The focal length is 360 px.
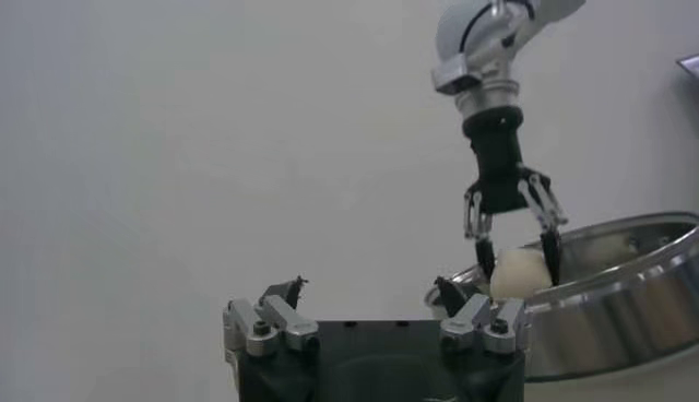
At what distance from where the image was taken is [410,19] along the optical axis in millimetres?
831

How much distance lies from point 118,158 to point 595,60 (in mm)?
1138

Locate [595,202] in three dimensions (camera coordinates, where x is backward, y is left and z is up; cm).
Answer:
(-83.6, -57.4, 0.0)

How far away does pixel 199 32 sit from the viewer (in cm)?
75.6

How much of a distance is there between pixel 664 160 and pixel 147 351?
124.5 centimetres

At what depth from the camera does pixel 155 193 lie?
70.5 cm

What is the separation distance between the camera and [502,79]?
0.375 m

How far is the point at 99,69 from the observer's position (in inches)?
28.23

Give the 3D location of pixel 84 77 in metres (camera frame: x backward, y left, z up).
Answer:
(-0.711, 0.534, 0.251)

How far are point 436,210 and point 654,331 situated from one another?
0.520 metres

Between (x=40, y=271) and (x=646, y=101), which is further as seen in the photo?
(x=646, y=101)

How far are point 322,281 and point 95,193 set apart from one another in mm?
474

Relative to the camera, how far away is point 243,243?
2.345ft

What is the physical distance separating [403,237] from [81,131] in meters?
0.678

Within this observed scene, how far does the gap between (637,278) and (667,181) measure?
84.0 centimetres

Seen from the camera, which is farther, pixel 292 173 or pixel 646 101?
pixel 646 101

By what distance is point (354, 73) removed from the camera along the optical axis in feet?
2.600

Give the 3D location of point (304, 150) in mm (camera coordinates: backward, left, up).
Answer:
(-754, 99, 110)

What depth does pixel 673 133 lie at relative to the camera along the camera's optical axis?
90.5 cm

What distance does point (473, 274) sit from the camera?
0.506 metres

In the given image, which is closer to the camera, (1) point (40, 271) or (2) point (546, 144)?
(1) point (40, 271)
